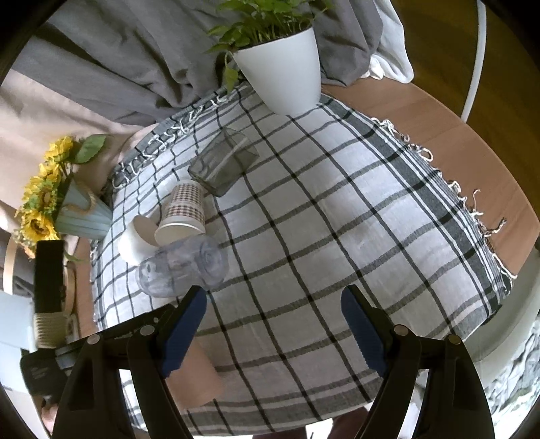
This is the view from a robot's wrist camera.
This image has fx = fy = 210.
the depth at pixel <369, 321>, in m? 0.078 meters
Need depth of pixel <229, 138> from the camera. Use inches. 11.1 inches
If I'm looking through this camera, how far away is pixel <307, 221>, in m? 0.251 meters
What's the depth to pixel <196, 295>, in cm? 10.1 centimeters
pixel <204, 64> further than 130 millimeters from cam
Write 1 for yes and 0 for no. 1
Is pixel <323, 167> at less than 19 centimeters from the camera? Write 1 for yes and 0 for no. 0
